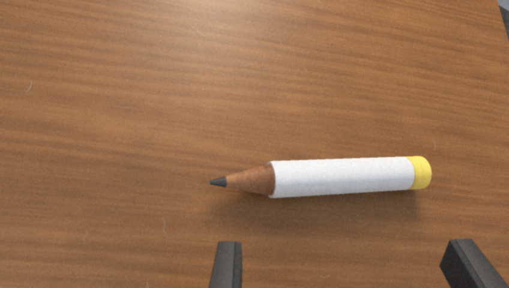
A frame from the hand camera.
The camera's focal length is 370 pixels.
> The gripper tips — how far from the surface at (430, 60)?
~0.171 m
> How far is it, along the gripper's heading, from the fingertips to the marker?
~0.052 m
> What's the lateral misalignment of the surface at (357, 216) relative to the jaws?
0.023 m right
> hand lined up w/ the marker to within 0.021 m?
Yep
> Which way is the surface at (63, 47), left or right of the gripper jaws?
Left
